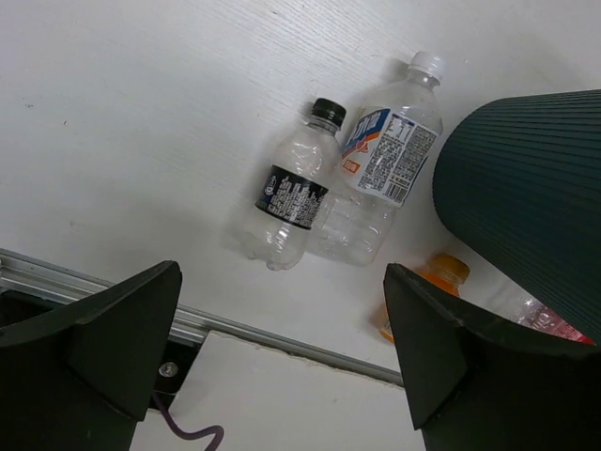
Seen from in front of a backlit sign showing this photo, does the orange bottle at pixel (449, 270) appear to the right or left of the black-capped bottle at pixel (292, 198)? right
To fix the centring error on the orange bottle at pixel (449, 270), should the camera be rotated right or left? right
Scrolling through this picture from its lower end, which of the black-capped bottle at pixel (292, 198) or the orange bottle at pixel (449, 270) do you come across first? the orange bottle
